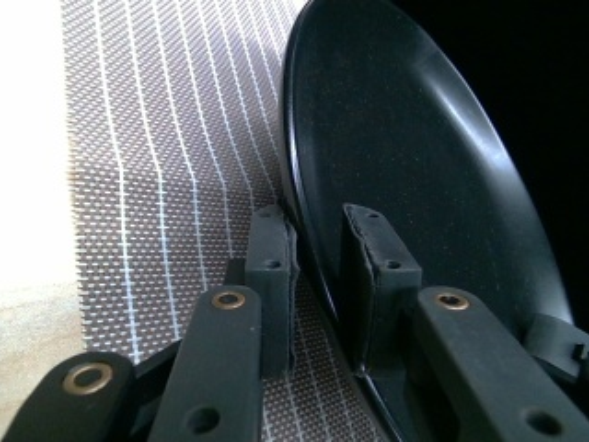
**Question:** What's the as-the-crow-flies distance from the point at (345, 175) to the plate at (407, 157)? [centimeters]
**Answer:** 5.1 centimeters.

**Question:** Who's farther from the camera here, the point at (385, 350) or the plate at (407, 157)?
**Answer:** The plate at (407, 157).

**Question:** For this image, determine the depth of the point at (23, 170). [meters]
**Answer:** 0.104 meters.

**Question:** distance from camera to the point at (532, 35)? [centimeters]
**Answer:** 21.4 centimeters.

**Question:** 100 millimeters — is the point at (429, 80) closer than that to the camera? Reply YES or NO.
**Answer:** NO.

